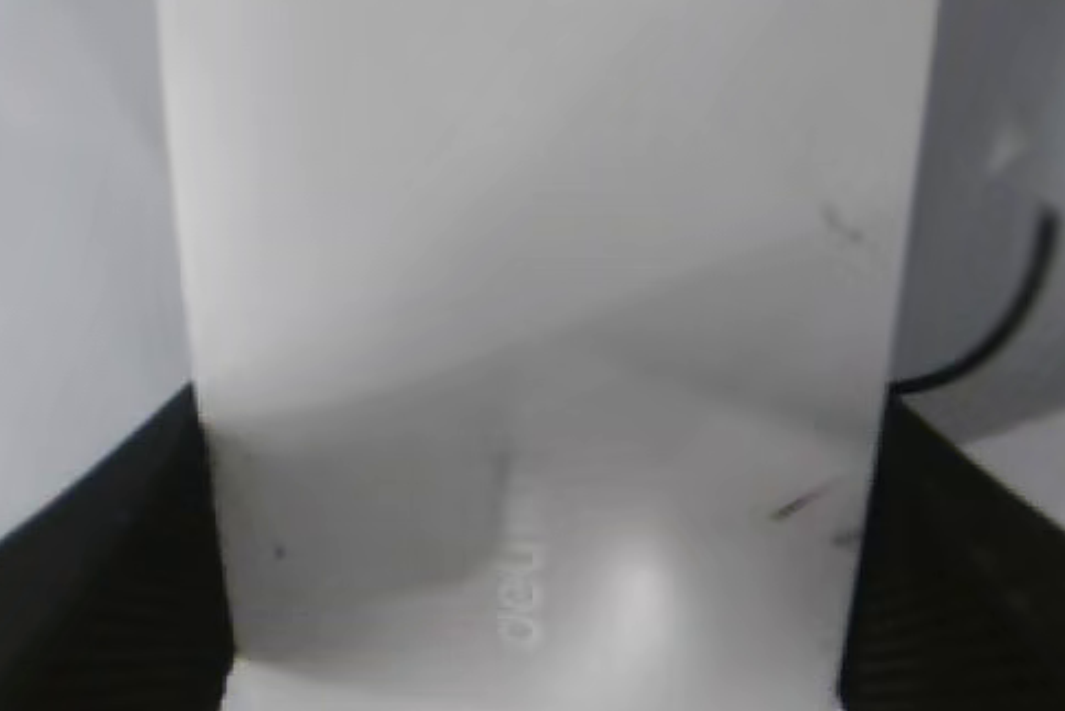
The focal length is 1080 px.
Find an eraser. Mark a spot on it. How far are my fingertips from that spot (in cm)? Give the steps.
Where the fingertips would meet: at (527, 439), depth ≈ 12.1 cm
Eraser: at (542, 234), depth ≈ 8.9 cm
Ahead = object depth - fingertip depth = 8.9 - 12.1 = -3.2 cm
Right of the fingertips ≈ 0.2 cm
Down from the fingertips ≈ -2.4 cm
Straight-line distance = √(ahead² + right² + down²) = √((-3.2)² + 0.2² + (-2.4)²) = 4.0 cm
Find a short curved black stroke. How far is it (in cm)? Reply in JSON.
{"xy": [1004, 331], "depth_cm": 12.0}
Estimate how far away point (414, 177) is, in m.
0.088
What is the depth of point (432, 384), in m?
0.095
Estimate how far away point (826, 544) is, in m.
0.098
